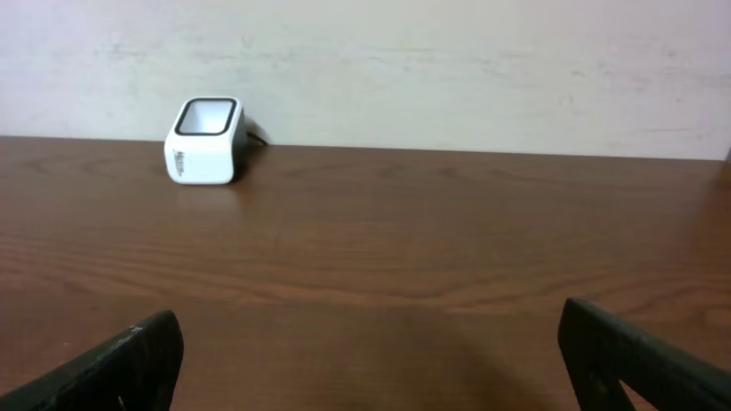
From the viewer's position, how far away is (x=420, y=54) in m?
0.534

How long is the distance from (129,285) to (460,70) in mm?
494

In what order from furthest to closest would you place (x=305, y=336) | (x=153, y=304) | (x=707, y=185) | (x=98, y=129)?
(x=98, y=129)
(x=707, y=185)
(x=153, y=304)
(x=305, y=336)

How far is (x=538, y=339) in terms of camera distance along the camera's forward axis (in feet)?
0.958

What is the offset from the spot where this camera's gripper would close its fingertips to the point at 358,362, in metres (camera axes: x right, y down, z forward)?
(-0.003, 0.083, 0.180)

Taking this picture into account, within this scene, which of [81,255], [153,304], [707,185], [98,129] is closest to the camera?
[153,304]

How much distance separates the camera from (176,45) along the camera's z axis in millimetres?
548

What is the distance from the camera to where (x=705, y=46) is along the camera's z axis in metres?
0.508

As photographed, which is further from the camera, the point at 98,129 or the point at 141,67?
the point at 98,129

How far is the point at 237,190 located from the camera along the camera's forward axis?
49.2 centimetres

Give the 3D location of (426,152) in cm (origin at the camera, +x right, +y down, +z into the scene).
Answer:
(10.5, -8.4, 60.2)

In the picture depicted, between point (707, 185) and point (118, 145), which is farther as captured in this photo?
point (118, 145)

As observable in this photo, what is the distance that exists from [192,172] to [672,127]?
2.341ft

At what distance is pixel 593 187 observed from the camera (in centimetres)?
51.0

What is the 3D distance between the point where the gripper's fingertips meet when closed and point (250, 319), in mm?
239

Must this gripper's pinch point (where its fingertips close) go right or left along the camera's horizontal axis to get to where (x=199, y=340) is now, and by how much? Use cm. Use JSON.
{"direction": "left", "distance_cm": 12.7}

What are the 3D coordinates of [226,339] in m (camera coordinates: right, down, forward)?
(-0.106, 0.107, 0.290)

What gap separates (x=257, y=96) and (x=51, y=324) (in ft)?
1.307

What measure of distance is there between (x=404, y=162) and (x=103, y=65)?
19.34 inches

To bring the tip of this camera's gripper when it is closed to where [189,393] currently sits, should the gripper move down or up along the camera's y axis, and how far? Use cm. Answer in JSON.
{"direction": "down", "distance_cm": 9.5}

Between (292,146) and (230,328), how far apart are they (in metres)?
0.376

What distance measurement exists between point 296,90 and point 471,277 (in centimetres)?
38.8

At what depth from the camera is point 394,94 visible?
0.567 m

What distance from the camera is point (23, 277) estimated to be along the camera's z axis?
1.132 ft

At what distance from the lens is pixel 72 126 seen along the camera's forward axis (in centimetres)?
62.5

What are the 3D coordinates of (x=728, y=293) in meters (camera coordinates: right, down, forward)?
(0.335, 0.083, 0.337)

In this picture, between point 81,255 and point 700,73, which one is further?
point 700,73
